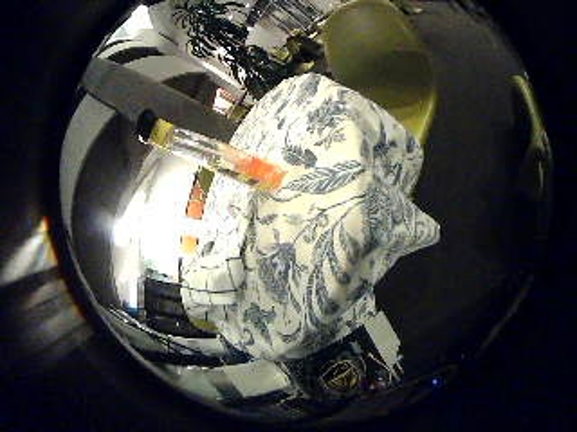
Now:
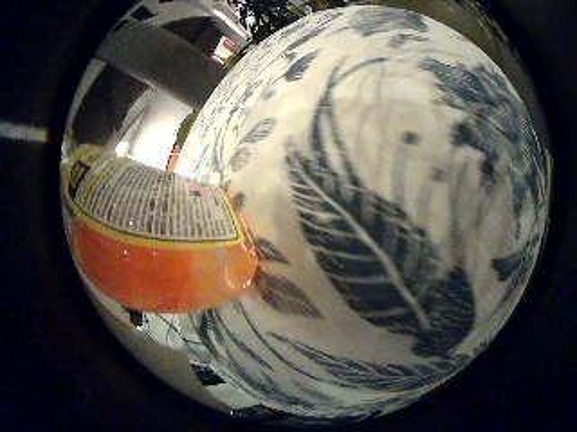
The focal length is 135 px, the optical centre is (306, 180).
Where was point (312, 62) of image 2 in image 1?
[284, 121]
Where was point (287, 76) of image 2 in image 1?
[278, 127]
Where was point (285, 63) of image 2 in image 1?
[276, 121]
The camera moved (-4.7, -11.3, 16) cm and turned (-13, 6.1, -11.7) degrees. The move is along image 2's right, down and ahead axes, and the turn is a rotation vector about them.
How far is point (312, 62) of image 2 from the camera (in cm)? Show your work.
In image 1: (284, 121)
Lens distortion: too large to triangulate
Depth ~ 7.9 cm
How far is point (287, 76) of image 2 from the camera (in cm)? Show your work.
In image 1: (278, 127)
Lens distortion: too large to triangulate
Depth ~ 9.0 cm
